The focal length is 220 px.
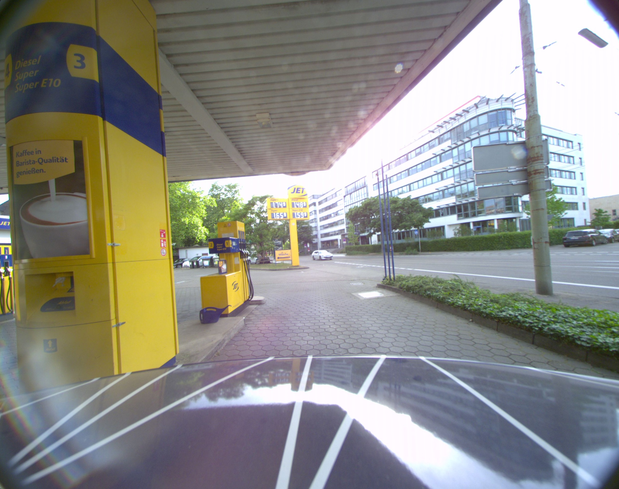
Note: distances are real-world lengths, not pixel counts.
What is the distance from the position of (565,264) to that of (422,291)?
41.8ft

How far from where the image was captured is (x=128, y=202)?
2248 millimetres

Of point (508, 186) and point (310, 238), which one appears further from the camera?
point (310, 238)

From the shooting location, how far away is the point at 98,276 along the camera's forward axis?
188cm

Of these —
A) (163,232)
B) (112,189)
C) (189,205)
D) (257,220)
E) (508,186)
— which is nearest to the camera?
(112,189)

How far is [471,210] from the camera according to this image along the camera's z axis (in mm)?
33560

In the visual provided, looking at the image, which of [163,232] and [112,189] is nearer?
[112,189]

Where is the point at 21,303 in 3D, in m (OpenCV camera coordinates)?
(-2.48, 0.48, 1.86)

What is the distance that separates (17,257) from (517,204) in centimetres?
4361

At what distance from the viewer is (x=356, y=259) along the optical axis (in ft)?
95.2

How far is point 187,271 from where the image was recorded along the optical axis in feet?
78.2

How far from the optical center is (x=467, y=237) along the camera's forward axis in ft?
86.6

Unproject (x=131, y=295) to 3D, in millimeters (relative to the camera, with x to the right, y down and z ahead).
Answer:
(-1807, 488, 2194)

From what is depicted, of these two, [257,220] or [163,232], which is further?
[257,220]

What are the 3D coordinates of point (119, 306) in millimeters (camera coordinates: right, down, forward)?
(-1804, 560, 2050)

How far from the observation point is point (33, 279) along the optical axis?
5.74ft

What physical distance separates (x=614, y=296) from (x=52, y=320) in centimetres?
1179

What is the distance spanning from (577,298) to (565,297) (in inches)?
16.4

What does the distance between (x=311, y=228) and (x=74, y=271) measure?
6809cm

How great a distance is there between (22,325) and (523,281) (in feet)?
43.4

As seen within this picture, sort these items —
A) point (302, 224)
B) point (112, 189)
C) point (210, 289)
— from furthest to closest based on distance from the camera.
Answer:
point (302, 224)
point (210, 289)
point (112, 189)

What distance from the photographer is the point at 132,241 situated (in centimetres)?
226

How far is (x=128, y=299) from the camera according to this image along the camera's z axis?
2.15 meters
